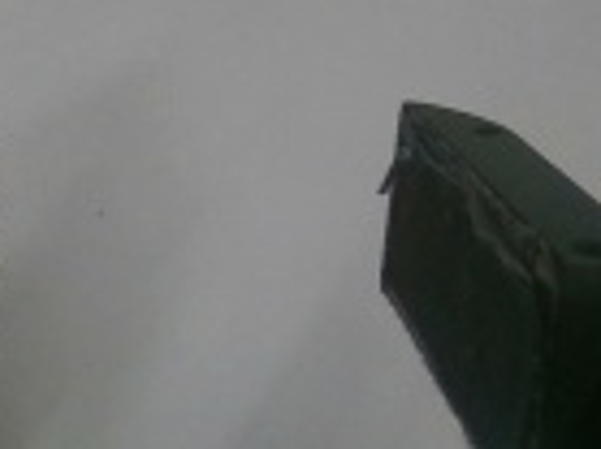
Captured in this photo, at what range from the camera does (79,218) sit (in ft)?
0.47

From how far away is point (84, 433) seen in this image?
133 mm

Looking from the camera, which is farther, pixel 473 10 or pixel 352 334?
pixel 473 10

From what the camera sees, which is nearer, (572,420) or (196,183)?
(572,420)

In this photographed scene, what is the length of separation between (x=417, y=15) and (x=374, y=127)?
2.6cm

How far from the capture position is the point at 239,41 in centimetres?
16.3

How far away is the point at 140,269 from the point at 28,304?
0.02m

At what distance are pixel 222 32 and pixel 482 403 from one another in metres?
0.09

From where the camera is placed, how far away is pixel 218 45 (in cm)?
16.1

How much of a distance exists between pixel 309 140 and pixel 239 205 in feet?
0.06

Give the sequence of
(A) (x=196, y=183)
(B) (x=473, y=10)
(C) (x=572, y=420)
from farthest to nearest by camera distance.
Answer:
(B) (x=473, y=10) → (A) (x=196, y=183) → (C) (x=572, y=420)

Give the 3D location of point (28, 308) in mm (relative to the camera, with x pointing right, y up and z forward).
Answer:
(-40, -13, 135)

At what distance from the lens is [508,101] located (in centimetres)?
18.3

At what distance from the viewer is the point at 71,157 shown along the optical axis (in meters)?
0.14

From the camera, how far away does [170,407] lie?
0.458 feet

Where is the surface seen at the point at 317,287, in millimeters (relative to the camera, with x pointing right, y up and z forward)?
(2, -10, 156)

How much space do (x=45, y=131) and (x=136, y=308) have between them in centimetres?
3.1

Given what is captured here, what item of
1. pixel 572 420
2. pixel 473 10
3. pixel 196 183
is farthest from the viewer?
pixel 473 10

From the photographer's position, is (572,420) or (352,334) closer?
(572,420)

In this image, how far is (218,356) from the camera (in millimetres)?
145

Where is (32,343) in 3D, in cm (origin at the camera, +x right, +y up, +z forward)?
(-3.9, -1.8, 13.4)

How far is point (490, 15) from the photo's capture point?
187mm

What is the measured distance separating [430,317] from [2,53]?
0.08 m
